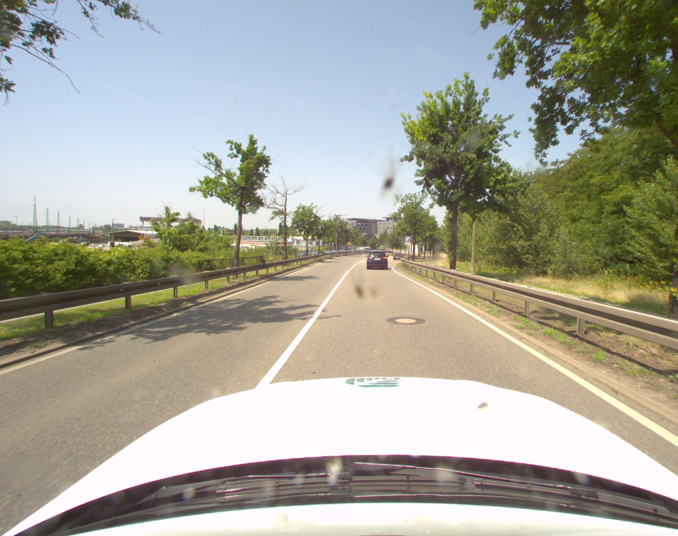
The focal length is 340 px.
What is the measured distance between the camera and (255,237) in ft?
258

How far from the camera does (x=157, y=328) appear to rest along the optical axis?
7289mm

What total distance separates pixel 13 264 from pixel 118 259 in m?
4.06

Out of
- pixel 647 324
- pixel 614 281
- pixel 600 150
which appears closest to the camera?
pixel 647 324

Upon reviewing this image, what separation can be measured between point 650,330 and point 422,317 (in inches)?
171

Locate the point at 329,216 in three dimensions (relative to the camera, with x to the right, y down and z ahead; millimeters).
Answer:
(-1939, -11749, 77711)

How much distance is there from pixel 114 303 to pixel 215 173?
324 inches

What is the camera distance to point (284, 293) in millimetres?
12336

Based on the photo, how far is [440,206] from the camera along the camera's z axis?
15141 millimetres

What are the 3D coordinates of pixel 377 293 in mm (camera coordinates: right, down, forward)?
(1428, 874, 12275)

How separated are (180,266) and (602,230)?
23.2 meters

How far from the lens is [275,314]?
8.49 m

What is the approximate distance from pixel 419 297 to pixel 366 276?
9.03 metres

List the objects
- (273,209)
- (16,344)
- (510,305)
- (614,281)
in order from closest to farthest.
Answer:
(16,344)
(510,305)
(614,281)
(273,209)

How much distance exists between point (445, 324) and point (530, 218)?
19951mm

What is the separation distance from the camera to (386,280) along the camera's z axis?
17.4 meters

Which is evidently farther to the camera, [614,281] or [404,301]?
[614,281]

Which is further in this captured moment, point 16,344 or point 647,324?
point 16,344

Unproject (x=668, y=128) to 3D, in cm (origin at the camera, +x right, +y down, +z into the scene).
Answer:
(450, -187, 415)

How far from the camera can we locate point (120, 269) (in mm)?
14139

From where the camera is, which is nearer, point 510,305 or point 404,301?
point 510,305

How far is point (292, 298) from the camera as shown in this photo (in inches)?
439

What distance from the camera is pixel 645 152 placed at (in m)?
16.2
